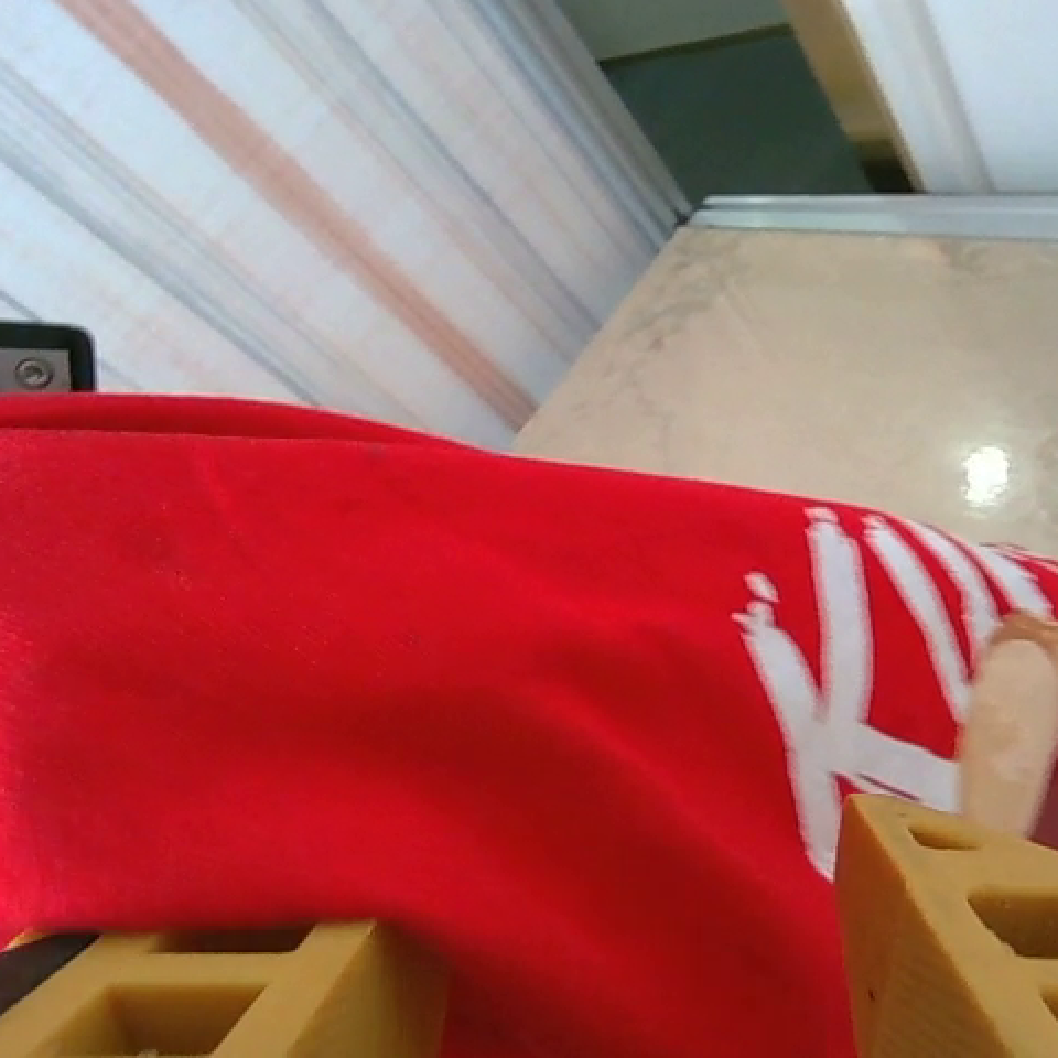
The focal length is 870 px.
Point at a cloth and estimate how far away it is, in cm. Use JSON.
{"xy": [289, 666], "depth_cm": 7.5}
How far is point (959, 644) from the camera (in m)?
0.149
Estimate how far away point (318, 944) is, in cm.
6.3
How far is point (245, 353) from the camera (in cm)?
69.4
